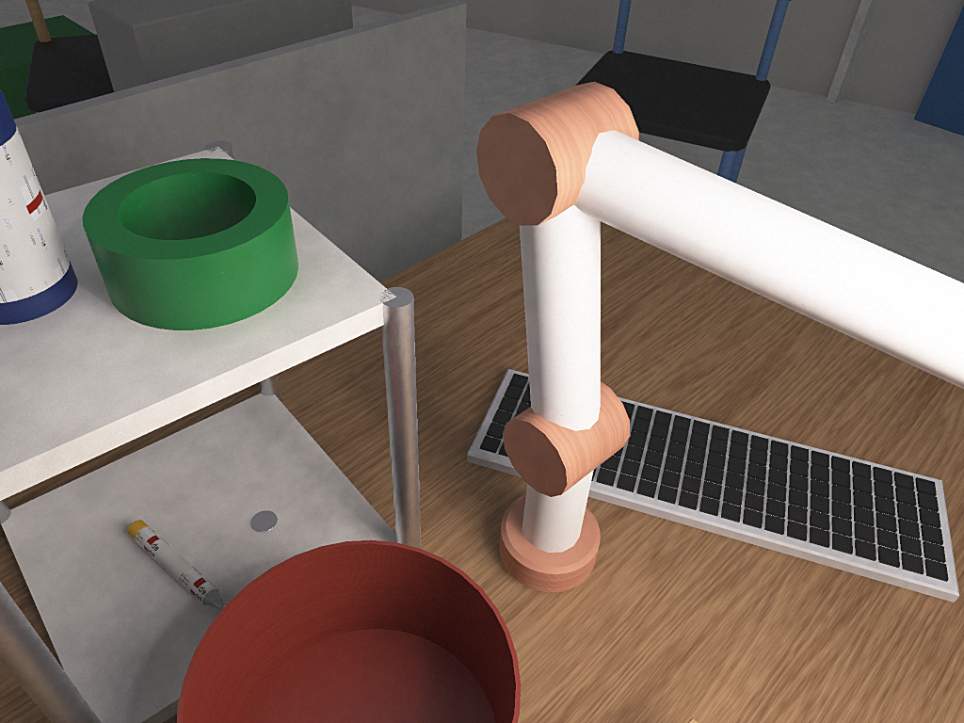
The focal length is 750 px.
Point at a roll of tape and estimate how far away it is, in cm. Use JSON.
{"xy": [195, 267], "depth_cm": 39.8}
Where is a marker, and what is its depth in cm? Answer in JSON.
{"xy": [175, 564], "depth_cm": 59.6}
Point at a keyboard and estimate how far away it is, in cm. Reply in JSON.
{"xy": [762, 492], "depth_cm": 68.9}
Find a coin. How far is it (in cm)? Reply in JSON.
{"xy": [264, 522], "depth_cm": 64.4}
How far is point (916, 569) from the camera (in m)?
0.635
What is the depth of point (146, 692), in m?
0.535
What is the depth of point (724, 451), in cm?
72.6
